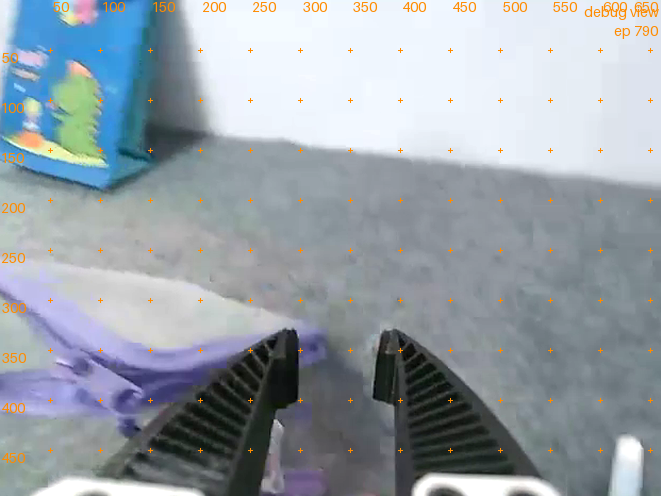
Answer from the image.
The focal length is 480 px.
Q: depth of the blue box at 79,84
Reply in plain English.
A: The camera is 51.4 centimetres from the blue box at 79,84.
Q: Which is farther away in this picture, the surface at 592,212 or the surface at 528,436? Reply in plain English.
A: That's the surface at 592,212.
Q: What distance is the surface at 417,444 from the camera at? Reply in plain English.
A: It's roughly 8.6 centimetres from the lens.
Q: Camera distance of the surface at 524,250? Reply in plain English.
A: About 36.9 centimetres.
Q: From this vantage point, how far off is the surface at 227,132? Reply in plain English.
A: I'd say 57.1 centimetres.
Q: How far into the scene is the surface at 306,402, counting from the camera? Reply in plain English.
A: I'd say 28.8 centimetres.
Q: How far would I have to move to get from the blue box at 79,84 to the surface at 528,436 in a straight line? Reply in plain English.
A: Around 52.9 centimetres, point to point.
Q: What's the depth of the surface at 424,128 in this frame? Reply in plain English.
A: Roughly 49.0 centimetres.
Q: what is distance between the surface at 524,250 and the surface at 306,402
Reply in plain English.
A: They're about 20.5 centimetres apart.
